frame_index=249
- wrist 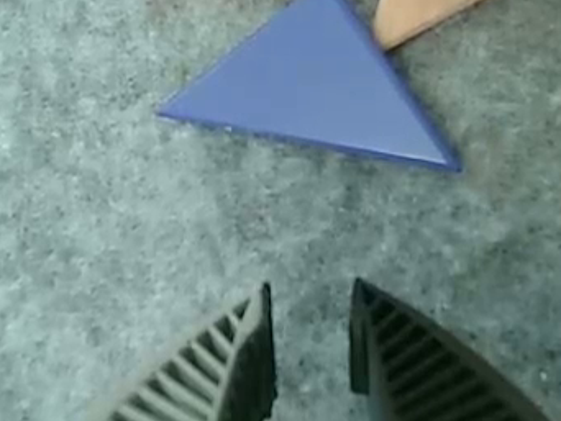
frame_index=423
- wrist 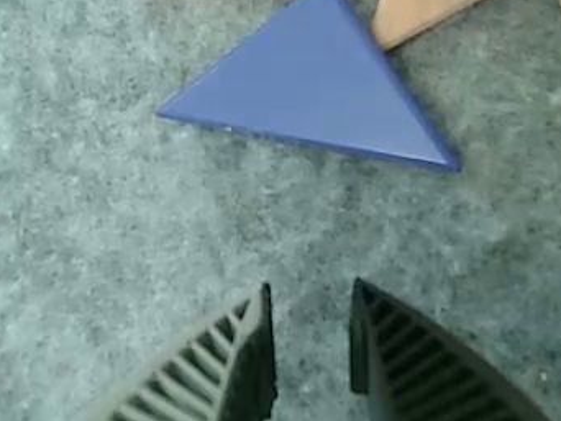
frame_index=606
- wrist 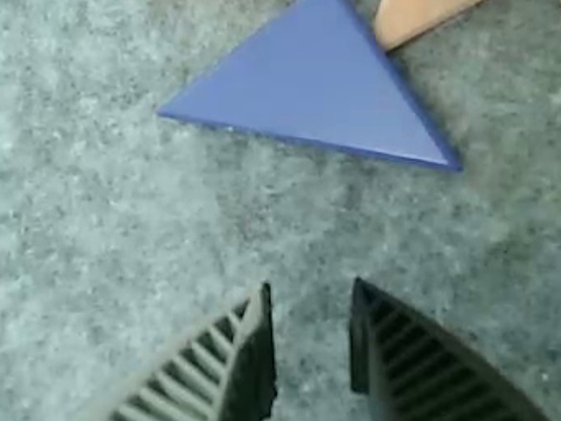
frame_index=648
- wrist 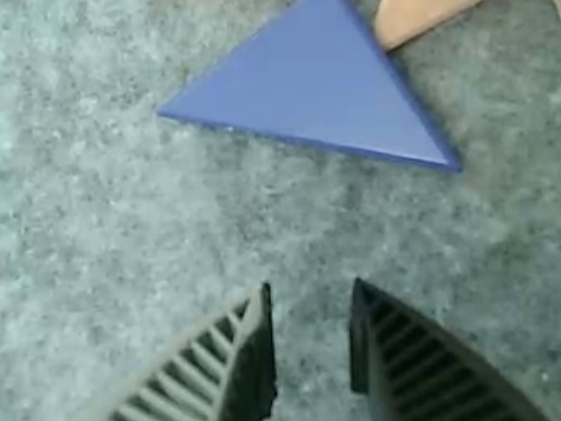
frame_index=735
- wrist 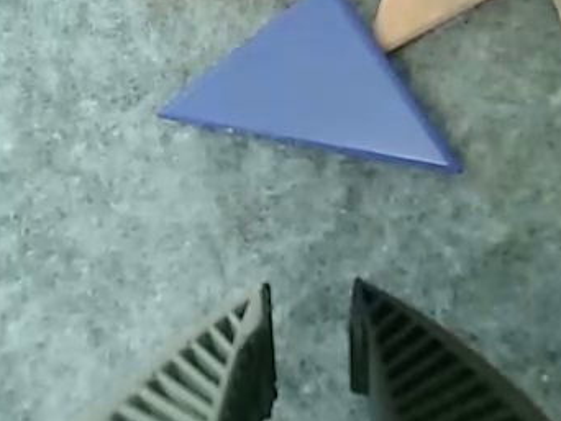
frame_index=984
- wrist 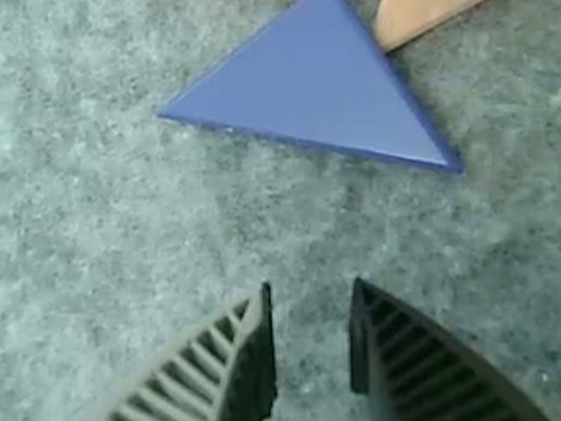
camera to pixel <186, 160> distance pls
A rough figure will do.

7 in

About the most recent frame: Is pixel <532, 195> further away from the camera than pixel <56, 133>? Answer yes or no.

no

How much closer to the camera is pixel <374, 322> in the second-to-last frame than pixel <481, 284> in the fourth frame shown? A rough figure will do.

1 in

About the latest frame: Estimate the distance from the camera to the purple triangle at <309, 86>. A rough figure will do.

6 in

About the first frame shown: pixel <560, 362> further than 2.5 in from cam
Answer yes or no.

yes

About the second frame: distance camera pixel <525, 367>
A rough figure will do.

6 in

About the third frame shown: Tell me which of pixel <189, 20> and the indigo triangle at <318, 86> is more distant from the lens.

pixel <189, 20>

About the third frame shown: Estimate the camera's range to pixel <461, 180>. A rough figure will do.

6 in

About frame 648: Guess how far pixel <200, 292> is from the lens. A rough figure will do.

6 in

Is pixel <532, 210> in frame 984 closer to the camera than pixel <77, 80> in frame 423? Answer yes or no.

yes

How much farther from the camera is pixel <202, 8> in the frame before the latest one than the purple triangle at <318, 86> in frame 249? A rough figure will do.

1 in

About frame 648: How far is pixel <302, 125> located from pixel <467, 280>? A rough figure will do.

2 in

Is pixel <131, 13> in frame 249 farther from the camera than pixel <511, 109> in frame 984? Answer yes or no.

yes

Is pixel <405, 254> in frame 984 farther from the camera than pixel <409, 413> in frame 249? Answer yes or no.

yes

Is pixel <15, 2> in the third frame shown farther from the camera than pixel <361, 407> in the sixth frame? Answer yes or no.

yes

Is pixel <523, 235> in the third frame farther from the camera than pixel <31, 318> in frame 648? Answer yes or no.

no

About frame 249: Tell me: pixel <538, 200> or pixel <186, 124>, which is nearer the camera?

pixel <538, 200>

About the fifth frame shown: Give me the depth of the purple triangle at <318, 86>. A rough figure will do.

6 in

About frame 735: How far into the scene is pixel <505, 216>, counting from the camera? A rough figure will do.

6 in

